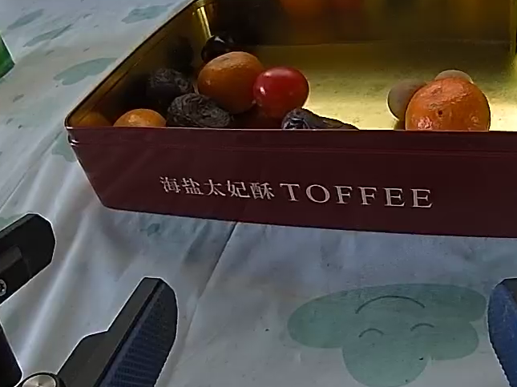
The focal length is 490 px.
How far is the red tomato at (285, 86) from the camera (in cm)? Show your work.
Real span ~ 3.0 cm
Edges: (256, 102), (304, 77)
Apparent span = sqrt((304 - 256)**2 + (102 - 77)**2) = 54 px
Distance from the camera = focal length * real span / apparent span = 490 * 3.0 / 54 = 27.2 cm
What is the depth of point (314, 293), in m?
0.18
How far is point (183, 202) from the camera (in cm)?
22.3
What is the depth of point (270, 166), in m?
0.19
